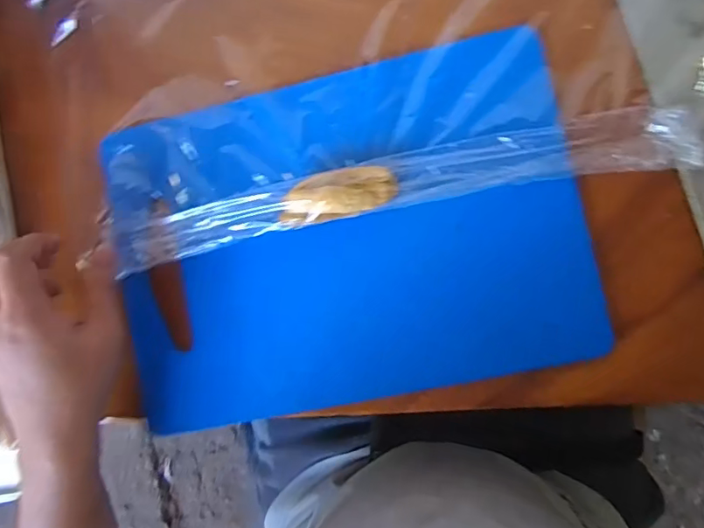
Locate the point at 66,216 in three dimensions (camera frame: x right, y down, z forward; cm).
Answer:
(-22.3, -3.7, 40.2)

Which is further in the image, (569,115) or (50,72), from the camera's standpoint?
(50,72)

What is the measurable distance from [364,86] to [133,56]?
194 mm

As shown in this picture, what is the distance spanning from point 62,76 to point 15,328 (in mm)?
212

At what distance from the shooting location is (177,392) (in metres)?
0.386

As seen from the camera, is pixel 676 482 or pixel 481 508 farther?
pixel 676 482

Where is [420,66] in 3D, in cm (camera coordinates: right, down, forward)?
(4.9, -14.2, 37.2)

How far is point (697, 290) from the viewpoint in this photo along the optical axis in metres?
0.345

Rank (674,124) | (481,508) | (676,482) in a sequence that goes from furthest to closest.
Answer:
1. (676,482)
2. (481,508)
3. (674,124)

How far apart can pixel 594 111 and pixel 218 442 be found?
3.548 ft

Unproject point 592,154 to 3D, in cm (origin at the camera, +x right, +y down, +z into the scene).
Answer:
(16.3, -7.4, 35.0)

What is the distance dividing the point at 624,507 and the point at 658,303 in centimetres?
32.0

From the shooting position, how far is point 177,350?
38.8 centimetres

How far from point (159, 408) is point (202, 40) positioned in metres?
0.290

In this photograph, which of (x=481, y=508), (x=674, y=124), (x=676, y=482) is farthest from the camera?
(x=676, y=482)

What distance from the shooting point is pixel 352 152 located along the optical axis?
14.86 inches

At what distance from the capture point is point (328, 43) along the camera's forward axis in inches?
15.18

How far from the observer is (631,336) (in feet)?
1.140

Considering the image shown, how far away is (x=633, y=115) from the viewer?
0.346 m

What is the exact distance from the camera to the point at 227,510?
116.1 cm

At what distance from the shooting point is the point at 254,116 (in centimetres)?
39.1

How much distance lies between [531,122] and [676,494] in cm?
101.1

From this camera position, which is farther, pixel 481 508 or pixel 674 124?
pixel 481 508
